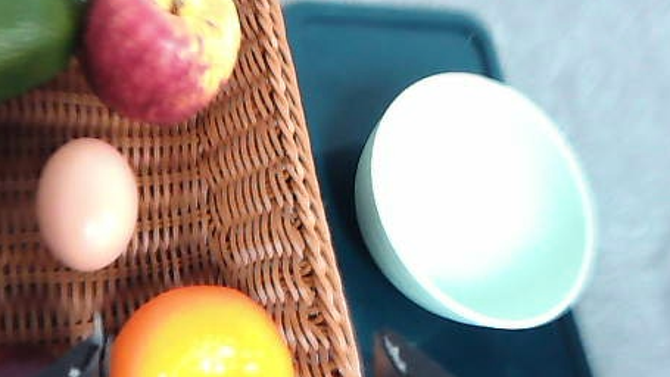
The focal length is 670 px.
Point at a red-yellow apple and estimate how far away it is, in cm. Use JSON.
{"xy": [164, 30], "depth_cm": 28.5}
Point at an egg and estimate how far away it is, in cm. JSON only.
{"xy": [86, 199], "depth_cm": 28.3}
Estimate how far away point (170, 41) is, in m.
0.285
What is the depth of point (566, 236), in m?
0.379
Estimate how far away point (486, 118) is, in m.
0.392
